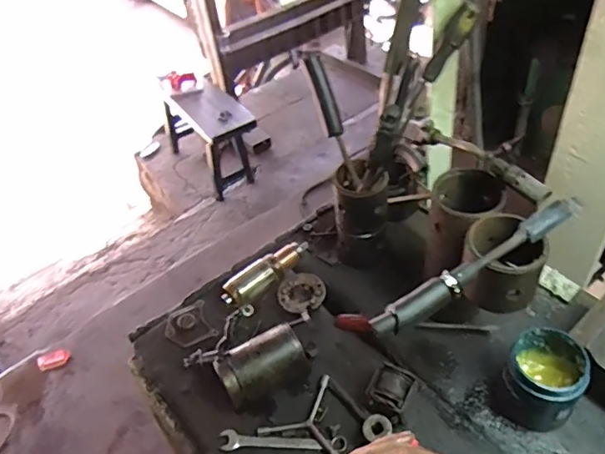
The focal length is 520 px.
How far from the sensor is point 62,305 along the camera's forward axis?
7.600 ft

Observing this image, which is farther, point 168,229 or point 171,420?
point 168,229

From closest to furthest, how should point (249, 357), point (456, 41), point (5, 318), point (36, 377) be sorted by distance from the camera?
point (456, 41) < point (249, 357) < point (36, 377) < point (5, 318)

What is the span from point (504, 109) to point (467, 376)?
1841 millimetres

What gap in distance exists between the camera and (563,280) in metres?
0.775

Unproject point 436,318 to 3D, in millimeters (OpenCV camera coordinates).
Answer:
(205, 140, 791)

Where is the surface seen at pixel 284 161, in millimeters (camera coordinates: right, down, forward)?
(-93, -356, 2859)

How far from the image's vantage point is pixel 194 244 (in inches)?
100.83

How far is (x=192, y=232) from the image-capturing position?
259.1 centimetres

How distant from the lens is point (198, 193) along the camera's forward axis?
2757 millimetres

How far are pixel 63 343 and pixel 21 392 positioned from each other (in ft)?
0.680

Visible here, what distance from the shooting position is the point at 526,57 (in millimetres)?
2152

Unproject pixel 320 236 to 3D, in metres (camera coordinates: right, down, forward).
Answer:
(0.033, 0.017, 0.922)

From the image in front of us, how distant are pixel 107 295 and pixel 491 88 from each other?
1906mm

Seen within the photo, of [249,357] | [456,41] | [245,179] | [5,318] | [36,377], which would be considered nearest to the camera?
[456,41]

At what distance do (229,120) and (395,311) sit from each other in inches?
78.69

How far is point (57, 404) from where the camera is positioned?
1693mm

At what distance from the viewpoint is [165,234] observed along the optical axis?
2585mm

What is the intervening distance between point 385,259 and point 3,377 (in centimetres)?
152.8

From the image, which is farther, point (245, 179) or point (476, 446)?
point (245, 179)

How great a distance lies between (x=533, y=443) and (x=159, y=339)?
0.554 metres

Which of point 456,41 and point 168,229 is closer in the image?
point 456,41

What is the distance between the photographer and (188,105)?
2578 millimetres
